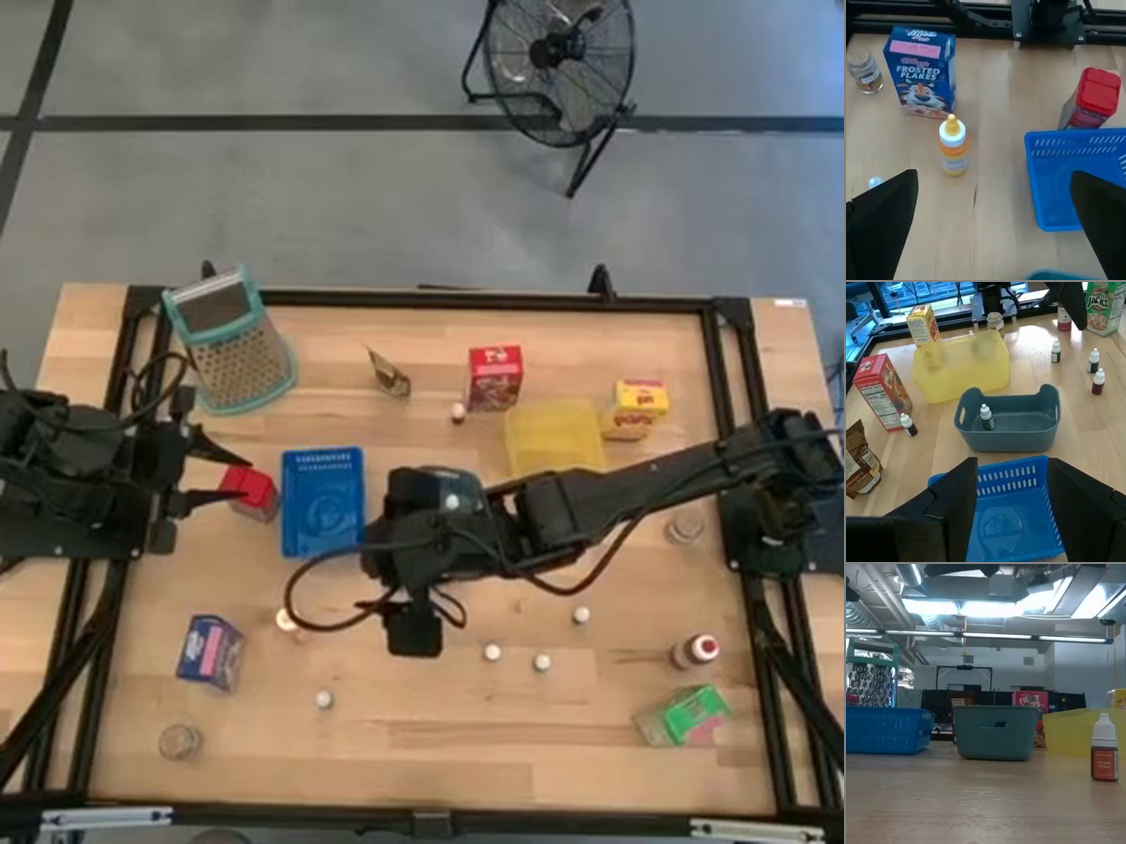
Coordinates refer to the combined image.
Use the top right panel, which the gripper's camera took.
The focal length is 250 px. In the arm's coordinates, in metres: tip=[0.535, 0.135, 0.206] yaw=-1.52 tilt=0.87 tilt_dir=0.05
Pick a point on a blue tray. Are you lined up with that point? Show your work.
Blue tray: at (1083, 140)
Spot straight below the gripper: (981, 243)
Gap right in the image: about 0.128 m
Gap up in the image: about 0.118 m
Image right, in the arm's axes = (cos(yaw), sin(yaw)) = (cos(-1.52), sin(-1.52)) = (0.051, -0.999)
Image up, in the arm's axes = (-sin(yaw), cos(yaw)) = (0.999, 0.051)
Move = gap right * image right + gap up * image up = 0.128 * (0.051, -0.999) + 0.118 * (0.999, 0.051) = (0.124, -0.122) m
New position = tip + move = (0.535, 0.135) + (0.124, -0.122) = (0.659, 0.013) m
Distance to move = sqrt(0.124^2 + (-0.122)^2) = 0.174 m
Lined up (within 0.02 m)? 0.174 >= 0.02, so no
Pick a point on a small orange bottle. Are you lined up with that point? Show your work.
Small orange bottle: at (952, 145)
Spot straight below the gripper: (981, 243)
Gap right in the image: about -0.033 m
Gap up in the image: about 0.083 m
Image right, in the arm's axes = (cos(yaw), sin(yaw)) = (cos(-1.52), sin(-1.52)) = (0.051, -0.999)
Image up, in the arm's axes = (-sin(yaw), cos(yaw)) = (0.999, 0.051)
Move = gap right * image right + gap up * image up = -0.033 * (0.051, -0.999) + 0.083 * (0.999, 0.051) = (0.081, 0.037) m
New position = tip + move = (0.535, 0.135) + (0.081, 0.037) = (0.616, 0.172) m
Distance to move = sqrt(0.081^2 + 0.037^2) = 0.089 m
Lined up (within 0.02 m)? 0.089 >= 0.02, so no
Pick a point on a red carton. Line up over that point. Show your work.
Red carton: at (1092, 98)
Spot straight below the gripper: (981, 243)
Gap right in the image: about 0.130 m
Gap up in the image: about 0.152 m
Image right, in the arm's axes = (cos(yaw), sin(yaw)) = (cos(-1.52), sin(-1.52)) = (0.051, -0.999)
Image up, in the arm's axes = (-sin(yaw), cos(yaw)) = (0.999, 0.051)
Move = gap right * image right + gap up * image up = 0.130 * (0.051, -0.999) + 0.152 * (0.999, 0.051) = (0.158, -0.122) m
New position = tip + move = (0.535, 0.135) + (0.158, -0.122) = (0.693, 0.013) m
Distance to move = sqrt(0.158^2 + (-0.122)^2) = 0.200 m
Already lined up (within 0.02 m)? 0.200 >= 0.02, so no
